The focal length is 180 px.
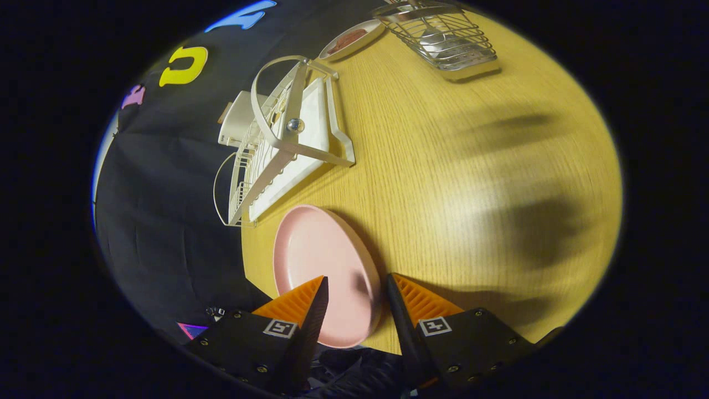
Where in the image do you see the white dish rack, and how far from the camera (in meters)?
(288, 144), 0.137 meters

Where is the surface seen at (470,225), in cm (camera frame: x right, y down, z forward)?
(7.4, 1.4, 10.6)

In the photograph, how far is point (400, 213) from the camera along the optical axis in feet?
0.481

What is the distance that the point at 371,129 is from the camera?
18.4cm

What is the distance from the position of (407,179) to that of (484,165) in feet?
0.214

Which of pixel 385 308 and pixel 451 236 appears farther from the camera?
pixel 385 308

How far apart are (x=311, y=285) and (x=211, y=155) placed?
1.099 meters

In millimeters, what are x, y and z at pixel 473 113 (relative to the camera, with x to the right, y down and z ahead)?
(91, -86, 106)

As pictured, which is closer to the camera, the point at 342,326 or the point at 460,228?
the point at 460,228

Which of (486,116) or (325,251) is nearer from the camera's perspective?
(486,116)

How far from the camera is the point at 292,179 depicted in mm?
240

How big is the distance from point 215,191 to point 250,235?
0.578 m

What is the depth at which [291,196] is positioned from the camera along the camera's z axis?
29.8 centimetres

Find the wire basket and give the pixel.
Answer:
(443, 34)

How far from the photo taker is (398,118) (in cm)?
15.9

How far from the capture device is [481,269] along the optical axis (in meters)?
0.095

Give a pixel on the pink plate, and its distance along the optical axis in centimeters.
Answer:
(324, 265), 20.3 centimeters

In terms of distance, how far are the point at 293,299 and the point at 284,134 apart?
0.147 meters

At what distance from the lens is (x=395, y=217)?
0.491 ft

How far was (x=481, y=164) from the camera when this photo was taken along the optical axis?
0.103 meters
